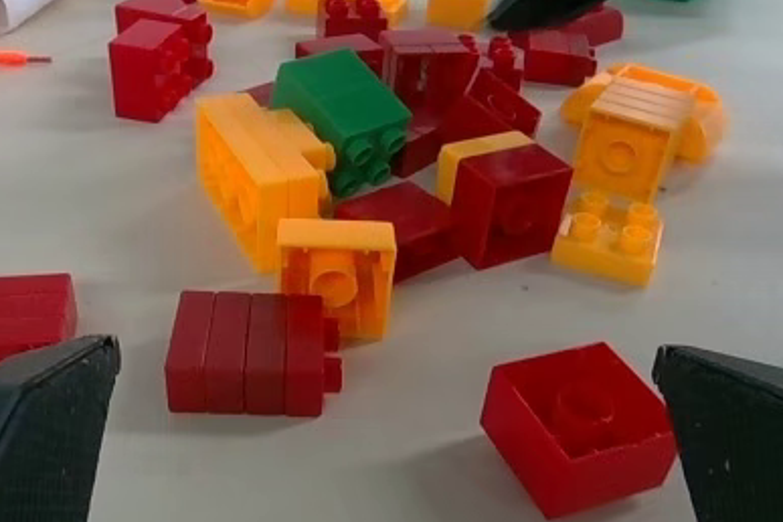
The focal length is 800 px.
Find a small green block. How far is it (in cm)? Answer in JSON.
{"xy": [330, 90], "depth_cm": 27.4}
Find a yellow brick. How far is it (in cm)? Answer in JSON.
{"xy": [340, 262], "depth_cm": 20.9}
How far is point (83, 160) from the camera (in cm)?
31.0
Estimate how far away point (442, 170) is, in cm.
25.5
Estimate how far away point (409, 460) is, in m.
0.201
